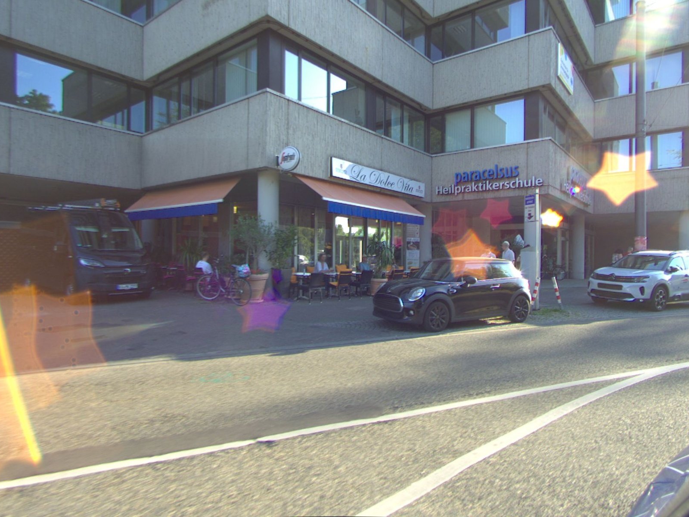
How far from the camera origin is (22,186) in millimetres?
14078

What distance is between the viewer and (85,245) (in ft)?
35.5

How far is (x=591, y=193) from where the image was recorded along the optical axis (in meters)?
21.2

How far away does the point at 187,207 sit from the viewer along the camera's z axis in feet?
41.4

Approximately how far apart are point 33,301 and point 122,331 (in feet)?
16.2

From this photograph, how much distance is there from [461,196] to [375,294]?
10023 mm

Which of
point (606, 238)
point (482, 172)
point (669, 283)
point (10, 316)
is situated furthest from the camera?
point (606, 238)

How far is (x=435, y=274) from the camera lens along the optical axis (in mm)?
9422

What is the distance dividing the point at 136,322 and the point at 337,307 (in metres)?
4.74

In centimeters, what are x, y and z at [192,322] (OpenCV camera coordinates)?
(-308, 125, 858)

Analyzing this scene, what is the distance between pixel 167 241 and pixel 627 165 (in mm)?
23320

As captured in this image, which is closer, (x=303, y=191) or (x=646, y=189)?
(x=303, y=191)

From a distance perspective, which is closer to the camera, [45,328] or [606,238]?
[45,328]

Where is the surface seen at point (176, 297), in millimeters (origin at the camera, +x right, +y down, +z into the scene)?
(-4748, 1043, 11973)

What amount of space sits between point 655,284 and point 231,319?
11348mm

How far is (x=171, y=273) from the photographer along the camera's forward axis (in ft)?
50.0

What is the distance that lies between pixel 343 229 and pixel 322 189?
712cm

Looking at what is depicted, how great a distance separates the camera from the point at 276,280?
468 inches

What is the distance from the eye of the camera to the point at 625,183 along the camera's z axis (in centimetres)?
2233

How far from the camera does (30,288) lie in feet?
41.6

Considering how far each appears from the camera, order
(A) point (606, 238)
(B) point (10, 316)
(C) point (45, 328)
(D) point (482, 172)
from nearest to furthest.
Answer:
(C) point (45, 328)
(B) point (10, 316)
(D) point (482, 172)
(A) point (606, 238)

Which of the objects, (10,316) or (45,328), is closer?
(45,328)

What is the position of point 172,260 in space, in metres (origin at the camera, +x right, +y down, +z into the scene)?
(-6.52, 0.09, 16.04)
